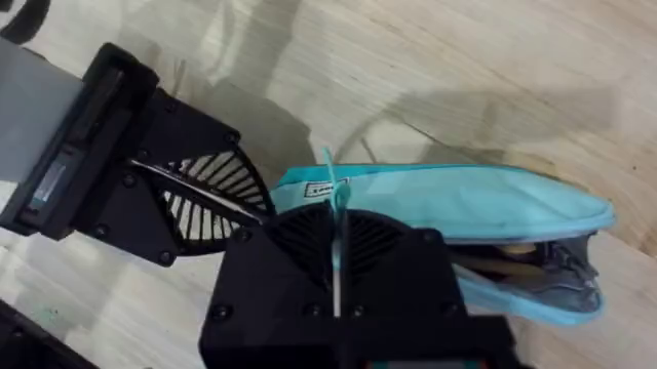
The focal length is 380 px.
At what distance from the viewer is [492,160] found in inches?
11.60

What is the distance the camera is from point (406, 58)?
0.976ft

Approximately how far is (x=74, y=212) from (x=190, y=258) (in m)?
0.190

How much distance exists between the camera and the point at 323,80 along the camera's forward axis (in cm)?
31.2

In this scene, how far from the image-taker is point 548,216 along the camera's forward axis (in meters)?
0.211

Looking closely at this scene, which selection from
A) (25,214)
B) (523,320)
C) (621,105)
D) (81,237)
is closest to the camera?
(25,214)

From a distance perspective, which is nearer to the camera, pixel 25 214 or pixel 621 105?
pixel 25 214

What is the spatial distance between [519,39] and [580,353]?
9.93 inches

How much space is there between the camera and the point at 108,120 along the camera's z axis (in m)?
0.178

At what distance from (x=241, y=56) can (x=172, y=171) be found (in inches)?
6.22

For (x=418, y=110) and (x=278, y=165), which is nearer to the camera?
(x=418, y=110)

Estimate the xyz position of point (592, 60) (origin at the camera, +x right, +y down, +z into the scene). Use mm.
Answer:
(189, -86, 273)

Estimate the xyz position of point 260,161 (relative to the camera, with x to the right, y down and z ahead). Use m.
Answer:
(-0.064, -0.016, 0.332)

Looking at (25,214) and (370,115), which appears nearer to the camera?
(25,214)

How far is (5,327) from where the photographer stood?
1.291 ft

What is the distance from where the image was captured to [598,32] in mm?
270

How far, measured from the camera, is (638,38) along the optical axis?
0.266m

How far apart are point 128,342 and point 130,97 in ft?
1.014

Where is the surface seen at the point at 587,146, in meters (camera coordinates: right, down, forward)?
(0.191, -0.025, 0.280)

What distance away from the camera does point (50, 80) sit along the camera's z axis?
15.9 centimetres

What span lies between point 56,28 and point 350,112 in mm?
293

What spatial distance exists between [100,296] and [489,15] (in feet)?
1.458

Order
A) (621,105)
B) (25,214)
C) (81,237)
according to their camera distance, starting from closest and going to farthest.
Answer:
(25,214)
(621,105)
(81,237)
